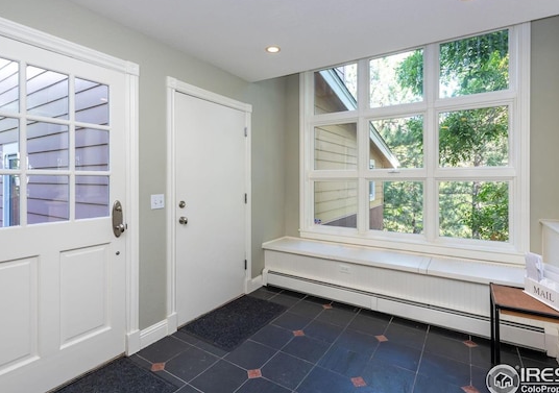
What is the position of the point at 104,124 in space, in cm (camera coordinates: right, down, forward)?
(-119, -49, 203)

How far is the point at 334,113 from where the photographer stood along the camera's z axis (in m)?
3.53

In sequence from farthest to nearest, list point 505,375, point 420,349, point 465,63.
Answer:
point 465,63, point 420,349, point 505,375

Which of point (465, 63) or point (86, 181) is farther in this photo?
point (465, 63)

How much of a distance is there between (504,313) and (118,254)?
8.07ft

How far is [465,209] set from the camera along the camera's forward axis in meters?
2.83

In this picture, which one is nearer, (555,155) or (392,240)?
(555,155)

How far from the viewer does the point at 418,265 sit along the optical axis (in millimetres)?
2664

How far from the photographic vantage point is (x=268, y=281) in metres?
3.49

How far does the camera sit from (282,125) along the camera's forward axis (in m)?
3.77

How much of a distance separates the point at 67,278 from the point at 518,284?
123 inches

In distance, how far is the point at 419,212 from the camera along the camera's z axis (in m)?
3.07

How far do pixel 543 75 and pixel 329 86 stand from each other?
2.01 m

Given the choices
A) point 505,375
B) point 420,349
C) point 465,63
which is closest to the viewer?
point 505,375

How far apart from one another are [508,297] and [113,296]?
8.31 ft

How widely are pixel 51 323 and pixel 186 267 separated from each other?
3.29ft

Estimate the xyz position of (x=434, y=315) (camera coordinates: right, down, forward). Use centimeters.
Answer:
(131, 101, 253)

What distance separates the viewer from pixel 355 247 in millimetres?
3346

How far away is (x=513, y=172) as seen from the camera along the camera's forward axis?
2.57 metres

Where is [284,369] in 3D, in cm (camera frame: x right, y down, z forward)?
(3, 116, 201)

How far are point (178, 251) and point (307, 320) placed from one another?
1297 mm

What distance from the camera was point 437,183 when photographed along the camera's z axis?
2934mm

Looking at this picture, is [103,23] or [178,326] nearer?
[103,23]
